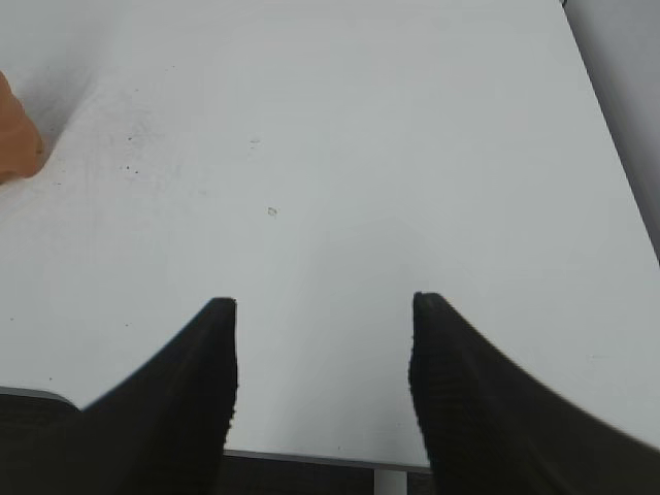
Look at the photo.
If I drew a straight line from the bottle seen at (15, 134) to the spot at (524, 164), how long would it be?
approximately 0.433m

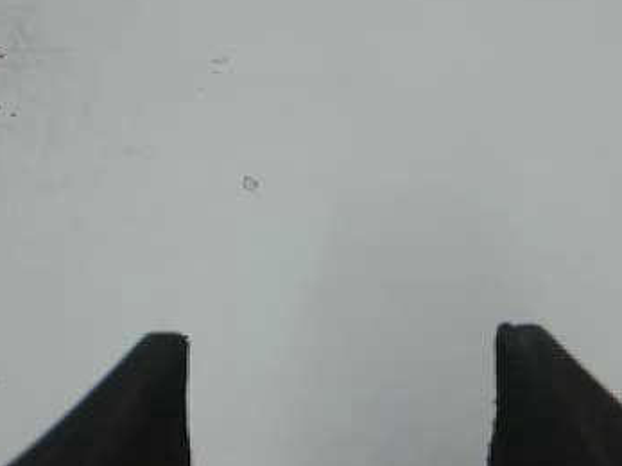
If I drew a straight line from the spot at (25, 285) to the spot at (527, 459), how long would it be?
approximately 0.319m

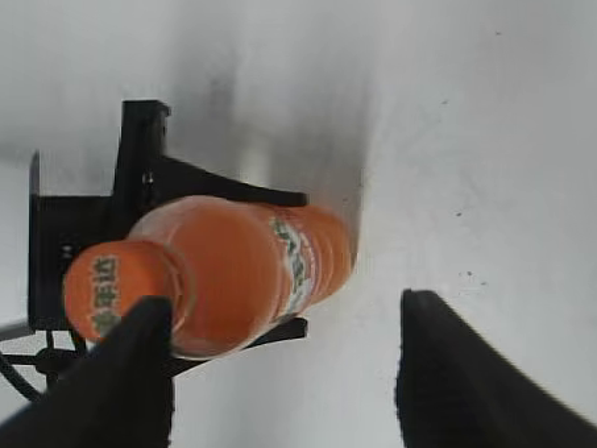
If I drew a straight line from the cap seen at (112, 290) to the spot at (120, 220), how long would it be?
approximately 0.128m

